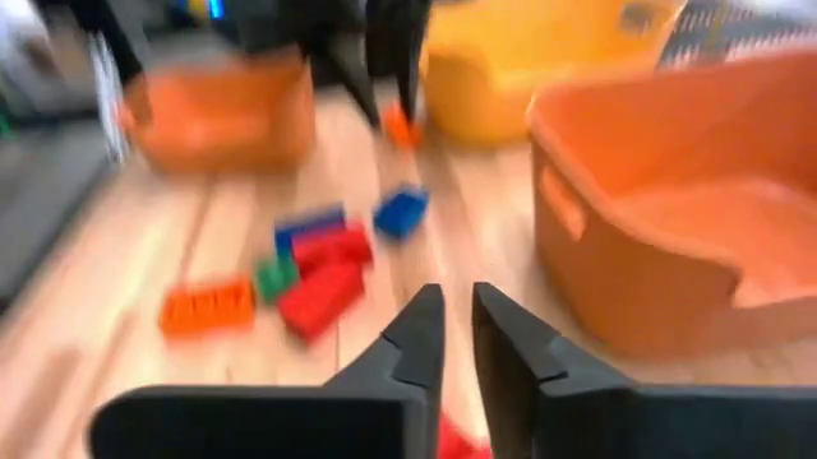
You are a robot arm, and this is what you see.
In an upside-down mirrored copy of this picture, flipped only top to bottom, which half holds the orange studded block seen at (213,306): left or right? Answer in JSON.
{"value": "left"}

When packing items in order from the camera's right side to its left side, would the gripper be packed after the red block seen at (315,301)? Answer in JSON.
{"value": "no"}

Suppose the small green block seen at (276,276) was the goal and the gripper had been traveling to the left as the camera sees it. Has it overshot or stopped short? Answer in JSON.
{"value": "stopped short"}

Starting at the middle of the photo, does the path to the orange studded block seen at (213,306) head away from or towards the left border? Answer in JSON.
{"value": "towards"}

